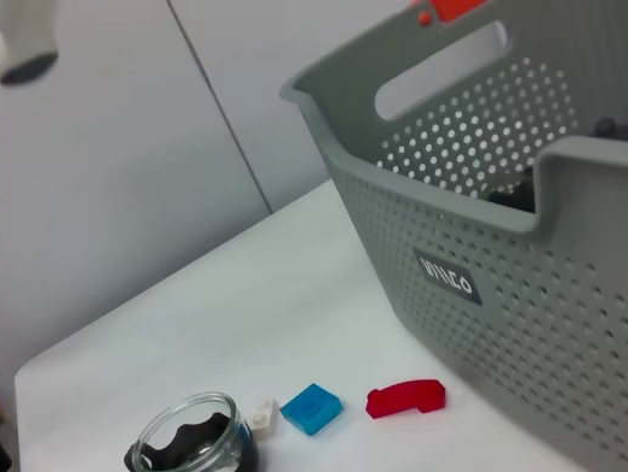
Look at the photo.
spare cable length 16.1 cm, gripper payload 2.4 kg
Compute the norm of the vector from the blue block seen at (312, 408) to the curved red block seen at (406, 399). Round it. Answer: About 7 cm
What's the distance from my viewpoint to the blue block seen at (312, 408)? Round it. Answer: About 50 cm
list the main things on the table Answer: grey basket, glass jar, red piece, blue piece, small white piece
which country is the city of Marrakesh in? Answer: Marrakesh is in Morocco.
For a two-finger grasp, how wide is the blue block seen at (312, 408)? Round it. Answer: About 3 cm
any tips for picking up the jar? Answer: Grip it gently and keep it level, since it looks like glass and could crack or slip.
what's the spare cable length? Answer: 16.1 cm
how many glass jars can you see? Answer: one
